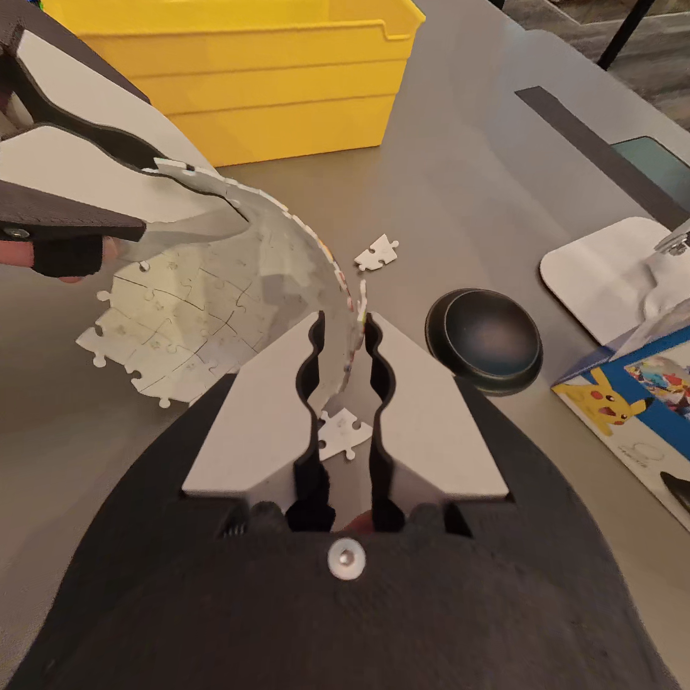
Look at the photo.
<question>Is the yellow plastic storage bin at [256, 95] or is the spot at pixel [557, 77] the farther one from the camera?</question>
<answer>spot at pixel [557, 77]</answer>
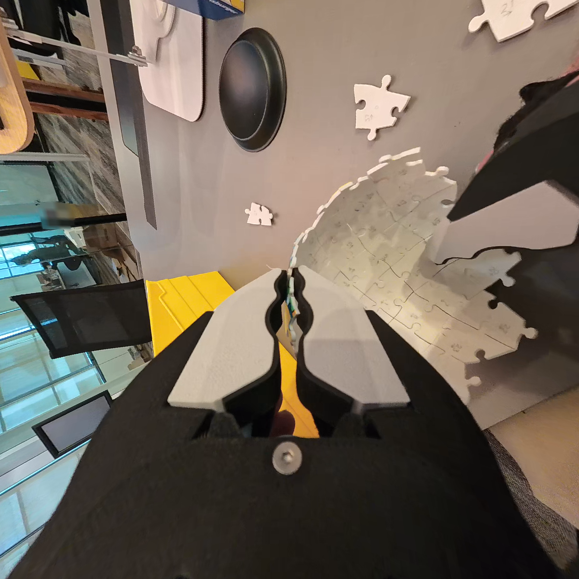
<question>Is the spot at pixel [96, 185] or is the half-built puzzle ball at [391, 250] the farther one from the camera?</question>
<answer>spot at pixel [96, 185]</answer>
